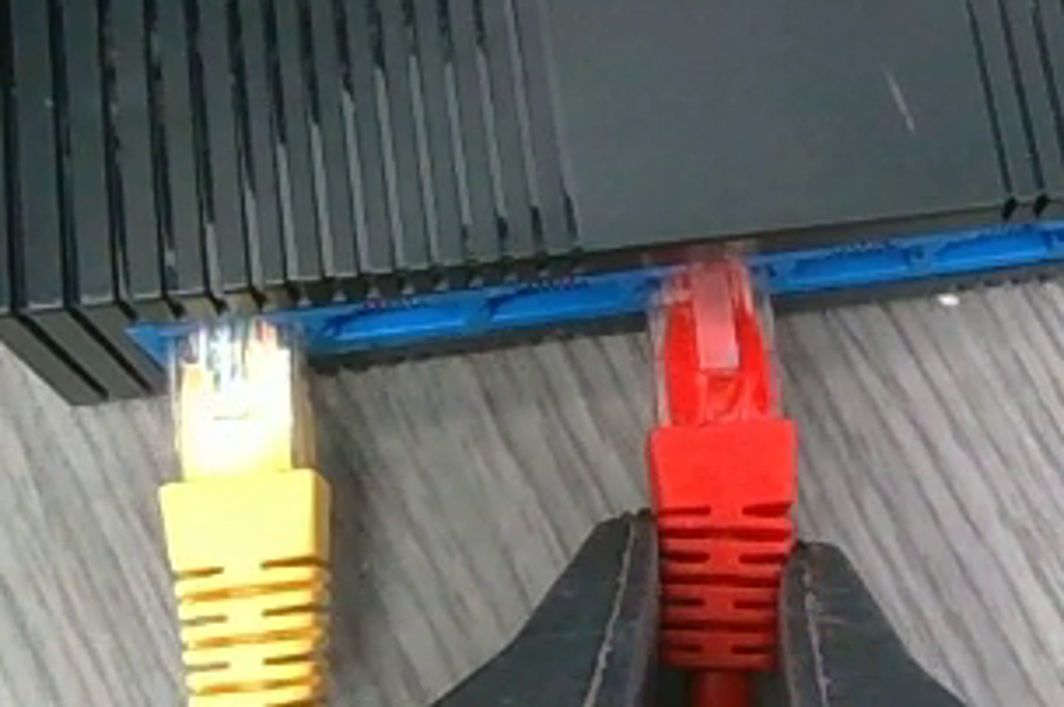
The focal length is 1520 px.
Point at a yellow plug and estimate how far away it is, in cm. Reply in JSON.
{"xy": [253, 498], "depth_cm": 13.0}
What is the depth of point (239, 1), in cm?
13.1
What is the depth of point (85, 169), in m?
0.126
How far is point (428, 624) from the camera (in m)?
0.150
